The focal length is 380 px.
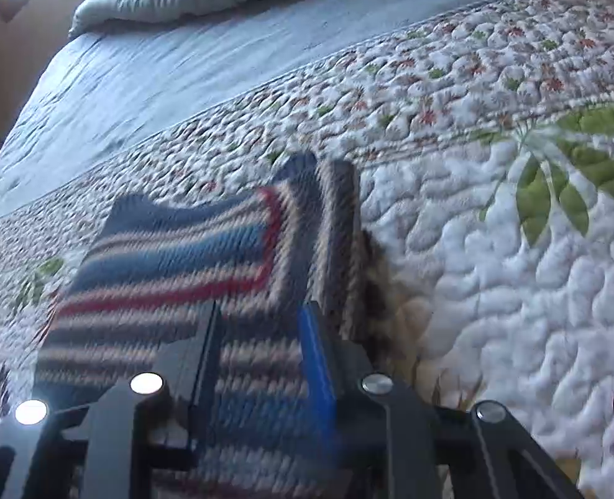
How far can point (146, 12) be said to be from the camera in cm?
70.0

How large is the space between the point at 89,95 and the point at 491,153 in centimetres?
84.9

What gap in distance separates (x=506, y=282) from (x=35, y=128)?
44.01 inches

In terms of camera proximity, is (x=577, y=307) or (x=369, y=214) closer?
(x=577, y=307)

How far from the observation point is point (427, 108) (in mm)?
267

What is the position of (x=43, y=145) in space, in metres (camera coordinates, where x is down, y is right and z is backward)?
(-0.243, -0.623, -0.726)

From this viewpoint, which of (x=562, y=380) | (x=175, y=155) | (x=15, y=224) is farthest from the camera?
(x=15, y=224)

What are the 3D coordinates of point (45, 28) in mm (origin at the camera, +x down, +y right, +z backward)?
(-1186, -1386, -1440)

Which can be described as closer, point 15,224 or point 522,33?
point 522,33

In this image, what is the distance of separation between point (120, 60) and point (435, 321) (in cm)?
86.9

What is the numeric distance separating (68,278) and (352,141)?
1.204 ft

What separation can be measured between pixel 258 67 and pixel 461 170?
1.024ft

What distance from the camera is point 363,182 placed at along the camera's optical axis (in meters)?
0.268

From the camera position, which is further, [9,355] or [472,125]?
[9,355]

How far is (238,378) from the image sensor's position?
167 millimetres

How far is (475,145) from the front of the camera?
0.771ft

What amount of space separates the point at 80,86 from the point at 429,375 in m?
1.006

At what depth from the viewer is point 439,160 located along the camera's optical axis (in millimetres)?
245

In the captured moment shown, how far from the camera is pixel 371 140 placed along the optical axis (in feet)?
0.920

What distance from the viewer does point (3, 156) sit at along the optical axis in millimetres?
851

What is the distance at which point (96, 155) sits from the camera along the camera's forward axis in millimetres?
560

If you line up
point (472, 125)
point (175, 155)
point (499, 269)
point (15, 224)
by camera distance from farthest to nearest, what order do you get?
point (15, 224), point (175, 155), point (472, 125), point (499, 269)

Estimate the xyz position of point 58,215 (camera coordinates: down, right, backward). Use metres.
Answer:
(-0.049, -0.395, -0.515)
